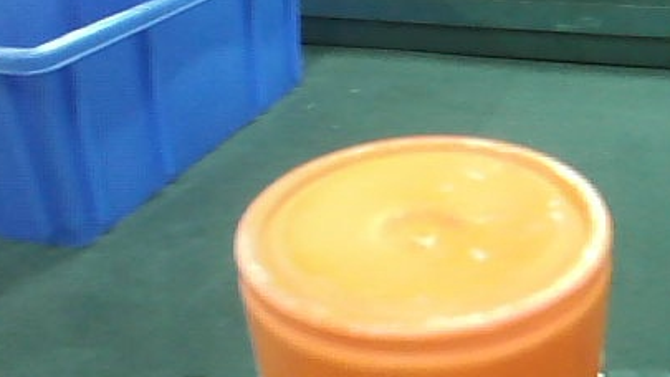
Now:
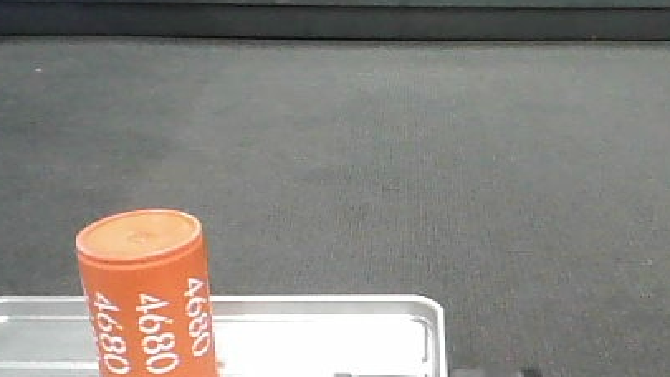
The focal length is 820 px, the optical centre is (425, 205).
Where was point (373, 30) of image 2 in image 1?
[644, 59]
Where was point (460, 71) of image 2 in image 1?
out of view
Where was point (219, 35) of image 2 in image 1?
[501, 55]
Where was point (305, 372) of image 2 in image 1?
out of view
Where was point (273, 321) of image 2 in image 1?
out of view
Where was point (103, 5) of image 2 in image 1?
[405, 25]
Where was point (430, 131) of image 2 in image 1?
out of view
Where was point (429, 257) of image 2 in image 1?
out of view
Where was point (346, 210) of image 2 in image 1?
hidden
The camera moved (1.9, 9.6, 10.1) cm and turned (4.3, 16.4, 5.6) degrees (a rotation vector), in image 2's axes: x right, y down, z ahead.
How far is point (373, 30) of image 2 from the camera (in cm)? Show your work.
Match in image 1: (644, 59)
Lens distortion: small
Without the rotation = (644, 59) rotated by (-4.3, -16.4, -5.6) degrees = (392, 117)
Disparity in y = 117 - 30 = 87 px
Pixels from centre = 117 - 205 = -88 px
Depth = (focal length · move down - pixels from centre · move ahead) / disparity = (820 · 9.6 - (-88) · 10.1) / 87 = (7872 - (-888.8)) / 87 = 8760.8 / 87 = 100.7 cm
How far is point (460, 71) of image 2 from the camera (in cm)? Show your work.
Match in image 1: out of view, so can't triangulate
Depth by eye ≈ 86.1 cm
